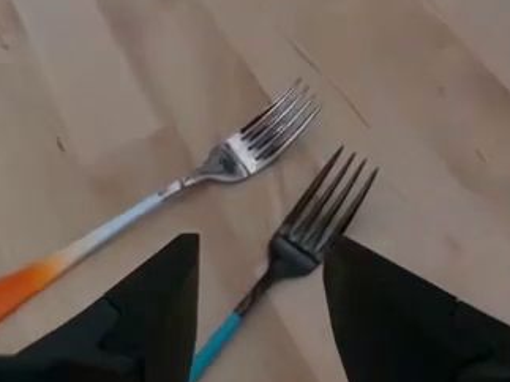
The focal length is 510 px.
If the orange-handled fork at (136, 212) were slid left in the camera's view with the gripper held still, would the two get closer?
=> No.
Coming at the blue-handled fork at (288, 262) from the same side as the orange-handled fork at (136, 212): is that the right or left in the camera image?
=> Left.
